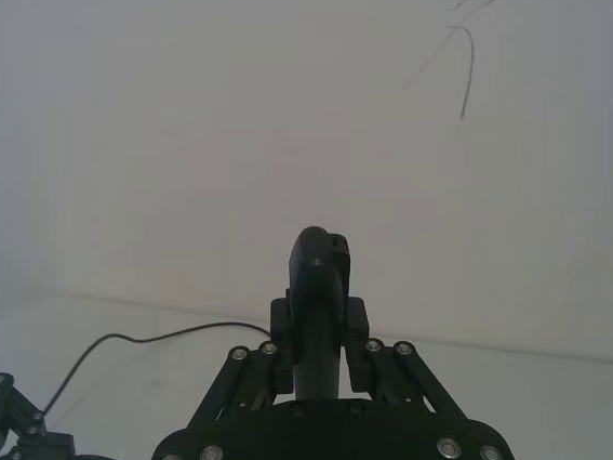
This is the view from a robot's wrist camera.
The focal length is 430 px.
Q: distance between point <310, 115> and point <354, 208> (inches)? Format: JSON Answer: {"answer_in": 5.6}
How much depth separates point <505, 39> from point <155, 281> (inches)? Format: JSON Answer: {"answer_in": 10.4}
Tell me the distance between point <594, 438> and point <253, 166>. Measure in inches. Format: JSON Answer: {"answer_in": 20.6}
What's the distance from my viewpoint to point <253, 166> (inches)? Format: JSON Answer: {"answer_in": 24.7}
Give me the range from the camera to point <594, 438>. Measure in inches. Format: JSON Answer: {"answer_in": 17.5}
I'm wondering how far point <155, 281> is from point <505, 39>. Measure in inches. Format: JSON Answer: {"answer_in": 25.7}
